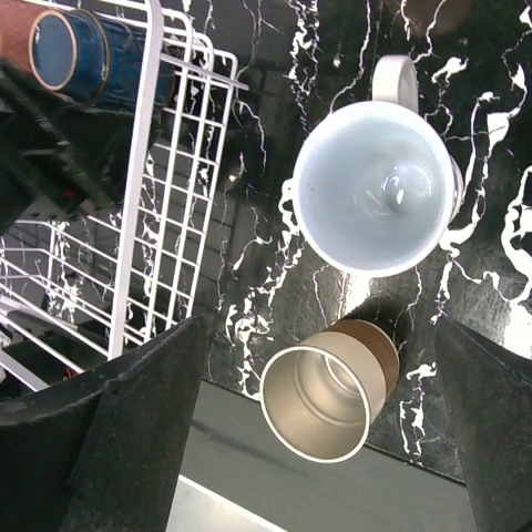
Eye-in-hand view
Range to the beige cup at pixel (327, 385)?
In this image, the depth of the beige cup at pixel (327, 385) is roughly 33.6 cm.
Jaw opening for the mug at pixel (375, 188)?
The mug at pixel (375, 188) measures 8.2 cm across.
depth from camera for the mug at pixel (375, 188)
The mug at pixel (375, 188) lies at roughly 27.9 cm from the camera.
Using depth, how far is the blue cup at pixel (87, 55) from the mug at pixel (375, 188)?
A string stretched from the blue cup at pixel (87, 55) to the mug at pixel (375, 188) would measure 20.9 cm.
